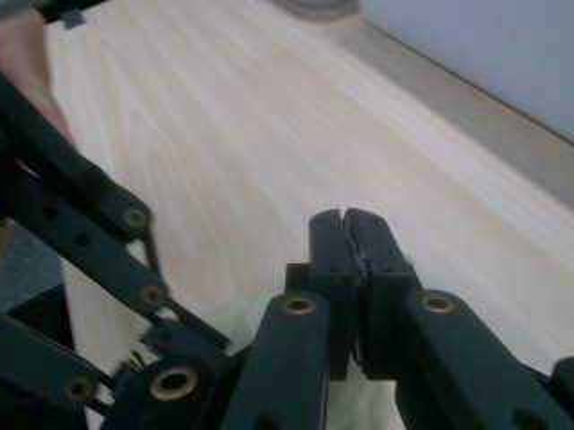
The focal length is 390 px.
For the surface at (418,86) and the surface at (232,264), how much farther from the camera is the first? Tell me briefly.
Looks like 4.9 centimetres.

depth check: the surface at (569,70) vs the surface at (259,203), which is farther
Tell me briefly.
It's the surface at (259,203).

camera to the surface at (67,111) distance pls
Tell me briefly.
Roughly 30.3 centimetres.

